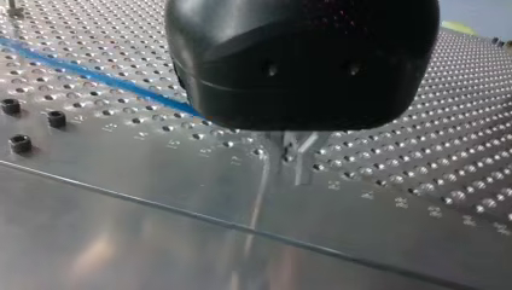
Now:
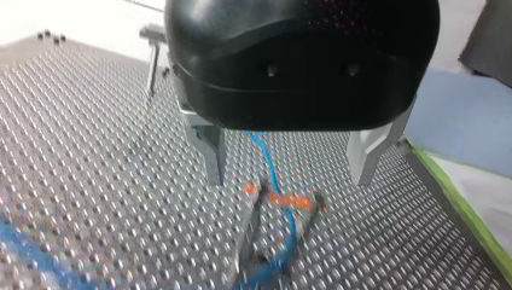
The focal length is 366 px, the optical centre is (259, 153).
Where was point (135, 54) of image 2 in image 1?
out of view
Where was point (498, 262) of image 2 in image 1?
out of view
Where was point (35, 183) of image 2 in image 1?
[118, 22]
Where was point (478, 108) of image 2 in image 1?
out of view
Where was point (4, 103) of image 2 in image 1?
out of view
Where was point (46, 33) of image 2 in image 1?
out of view
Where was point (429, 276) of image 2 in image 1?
out of view
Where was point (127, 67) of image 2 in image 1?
out of view
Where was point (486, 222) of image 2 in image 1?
out of view
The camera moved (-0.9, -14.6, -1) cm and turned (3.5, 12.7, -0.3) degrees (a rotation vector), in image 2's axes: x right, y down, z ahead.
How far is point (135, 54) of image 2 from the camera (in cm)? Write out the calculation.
Match in image 1: out of view, so can't triangulate
Depth by eye: about 80.6 cm
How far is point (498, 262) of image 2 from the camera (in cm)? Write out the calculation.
Match in image 1: out of view, so can't triangulate
Depth by eye: about 51.0 cm
